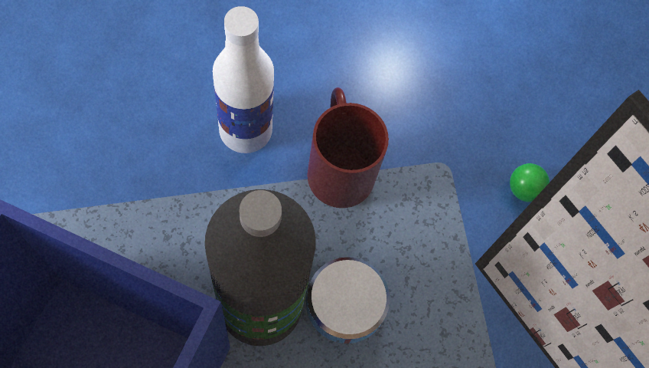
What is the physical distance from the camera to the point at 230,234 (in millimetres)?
630

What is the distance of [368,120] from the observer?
87.3cm

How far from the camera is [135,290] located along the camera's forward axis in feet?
2.414

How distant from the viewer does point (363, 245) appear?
0.918 m

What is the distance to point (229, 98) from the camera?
2.700 ft

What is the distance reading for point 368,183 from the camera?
0.881m

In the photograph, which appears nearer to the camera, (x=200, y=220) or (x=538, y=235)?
(x=538, y=235)

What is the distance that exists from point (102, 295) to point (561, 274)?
1.484 ft

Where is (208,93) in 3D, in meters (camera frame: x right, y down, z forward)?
(-0.133, -0.104, 0.968)

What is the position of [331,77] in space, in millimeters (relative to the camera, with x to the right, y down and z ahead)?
(8, -125, 987)

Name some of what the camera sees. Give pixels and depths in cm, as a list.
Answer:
- ball (528, 182): 91.4 cm

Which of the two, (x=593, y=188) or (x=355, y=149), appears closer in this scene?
(x=593, y=188)

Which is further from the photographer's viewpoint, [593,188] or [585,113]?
[585,113]

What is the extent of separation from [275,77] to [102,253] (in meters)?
0.377

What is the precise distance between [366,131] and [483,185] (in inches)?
6.16

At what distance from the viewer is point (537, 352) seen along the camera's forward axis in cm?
89.2

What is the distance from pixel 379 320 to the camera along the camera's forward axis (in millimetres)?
856

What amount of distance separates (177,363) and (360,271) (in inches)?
10.83
